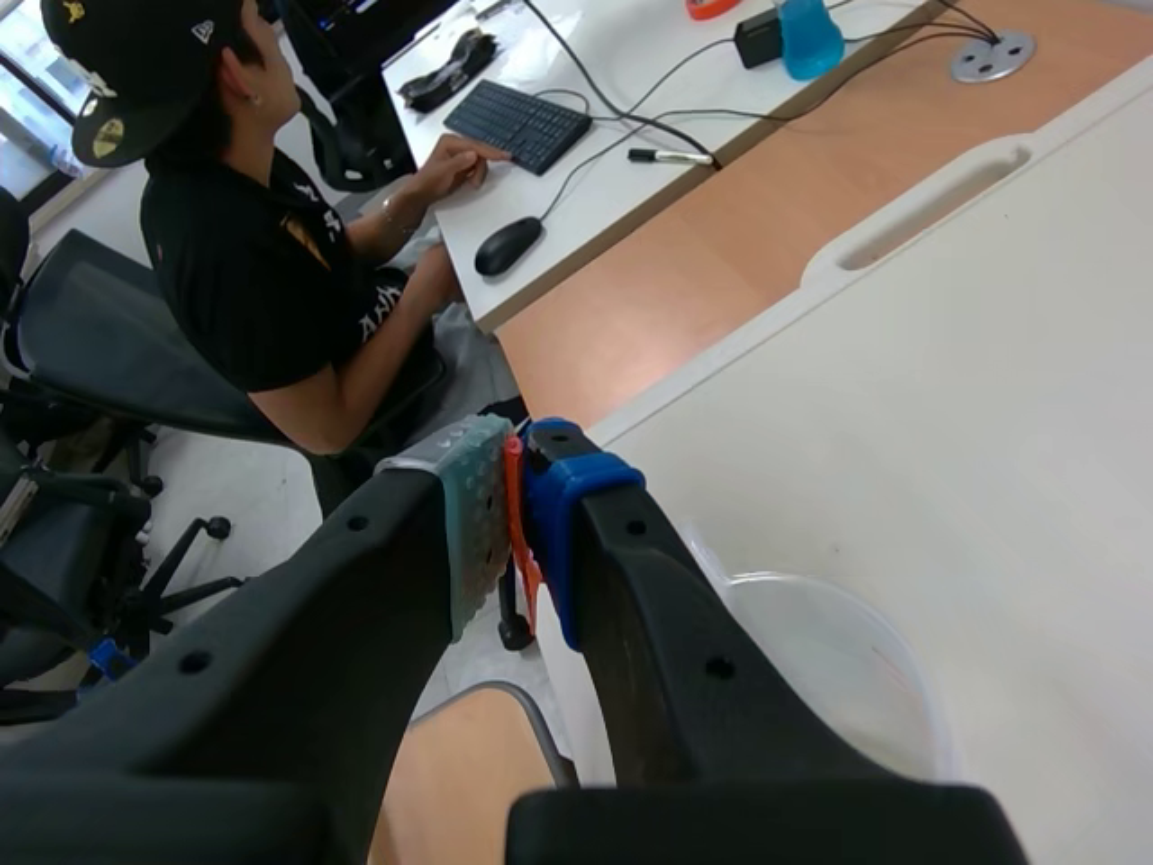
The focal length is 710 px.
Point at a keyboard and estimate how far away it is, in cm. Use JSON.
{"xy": [507, 118], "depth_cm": 114.5}
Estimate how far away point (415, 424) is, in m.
1.132
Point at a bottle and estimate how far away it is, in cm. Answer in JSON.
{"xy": [815, 44], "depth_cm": 80.8}
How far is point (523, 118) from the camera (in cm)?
111.7
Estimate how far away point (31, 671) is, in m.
1.605
